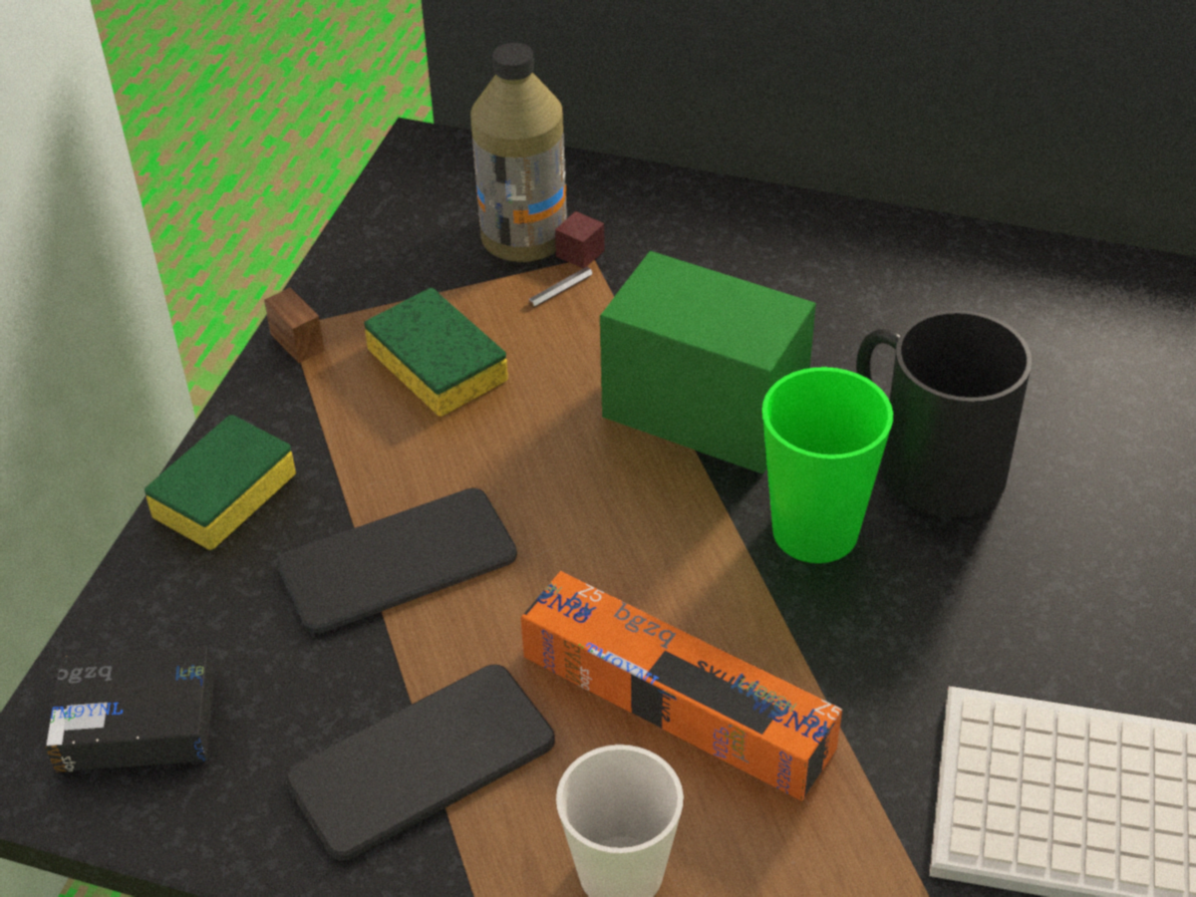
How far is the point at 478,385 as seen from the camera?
1.309 meters

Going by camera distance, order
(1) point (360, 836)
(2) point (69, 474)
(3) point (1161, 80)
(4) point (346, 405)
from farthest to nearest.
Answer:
(2) point (69, 474) > (3) point (1161, 80) > (4) point (346, 405) > (1) point (360, 836)

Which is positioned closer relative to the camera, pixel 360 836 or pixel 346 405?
pixel 360 836

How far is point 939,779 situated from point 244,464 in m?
0.511

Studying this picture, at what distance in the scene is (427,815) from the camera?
1.064 metres

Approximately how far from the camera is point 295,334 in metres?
1.328

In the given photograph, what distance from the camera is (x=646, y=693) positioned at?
1.092 m

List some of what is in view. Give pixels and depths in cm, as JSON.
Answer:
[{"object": "mug", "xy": [947, 432], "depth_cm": 117.2}, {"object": "phone", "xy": [396, 559], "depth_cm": 119.9}]

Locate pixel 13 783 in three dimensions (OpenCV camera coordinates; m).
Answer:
(-0.356, 0.204, 1.091)

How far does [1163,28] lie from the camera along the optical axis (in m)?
1.394

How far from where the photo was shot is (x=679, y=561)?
3.949 ft

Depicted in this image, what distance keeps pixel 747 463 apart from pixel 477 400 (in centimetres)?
20.6

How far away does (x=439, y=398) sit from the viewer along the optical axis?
4.230ft

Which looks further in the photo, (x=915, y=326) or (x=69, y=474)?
(x=69, y=474)

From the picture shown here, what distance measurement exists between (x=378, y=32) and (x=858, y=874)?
227.8 cm

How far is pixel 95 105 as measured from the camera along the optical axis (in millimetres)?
1644

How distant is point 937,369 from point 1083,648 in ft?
0.723

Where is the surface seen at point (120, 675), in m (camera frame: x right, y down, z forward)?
(-0.296, 0.141, 1.113)
